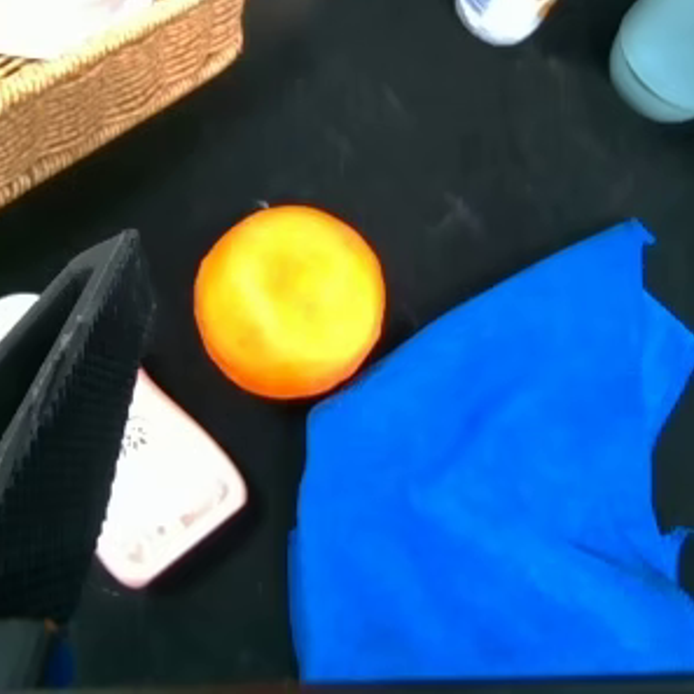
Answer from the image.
In the real scene, the orange fruit at (290, 286) and the blue towel at (482, 564) are separated by 12.3 cm, point to point.
From the viewpoint of this photo, the blue towel is 27.5 cm away.
The estimated depth of the orange fruit from the camera is 27.6 cm.
A gripper closing on the orange fruit needs an opening of about 7.2 cm.
